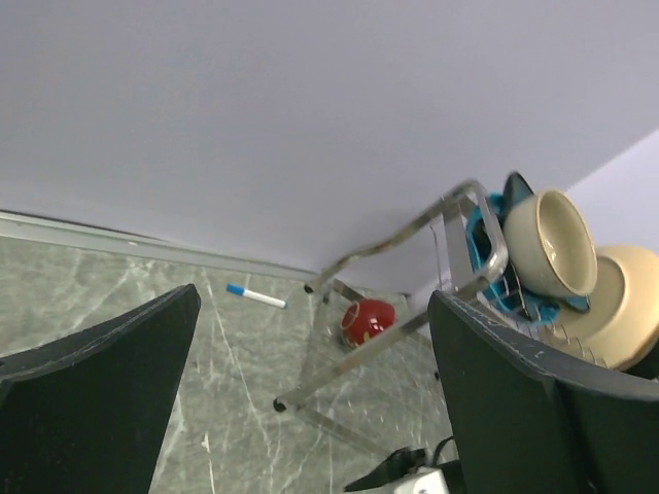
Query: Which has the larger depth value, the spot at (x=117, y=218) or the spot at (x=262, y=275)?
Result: Given the spot at (x=117, y=218) and the spot at (x=262, y=275), the farther one from the lens is the spot at (x=262, y=275).
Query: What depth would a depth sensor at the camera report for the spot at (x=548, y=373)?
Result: From where the picture was taken, the spot at (x=548, y=373) is about 7 cm away.
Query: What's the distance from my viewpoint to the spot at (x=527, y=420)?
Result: The range from the camera to the spot at (x=527, y=420) is 7 cm.
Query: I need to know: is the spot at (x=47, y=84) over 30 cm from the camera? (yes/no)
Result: yes
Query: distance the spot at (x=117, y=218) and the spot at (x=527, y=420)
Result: Straight-line distance, the spot at (x=117, y=218) to the spot at (x=527, y=420): 65 cm.
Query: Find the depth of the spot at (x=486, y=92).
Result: The range from the camera to the spot at (x=486, y=92) is 59 cm.
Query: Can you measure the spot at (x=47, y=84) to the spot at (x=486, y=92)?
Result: The distance of the spot at (x=47, y=84) from the spot at (x=486, y=92) is about 56 cm.
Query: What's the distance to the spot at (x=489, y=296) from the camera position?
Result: Along the camera's viewing axis, the spot at (x=489, y=296) is 52 cm out.
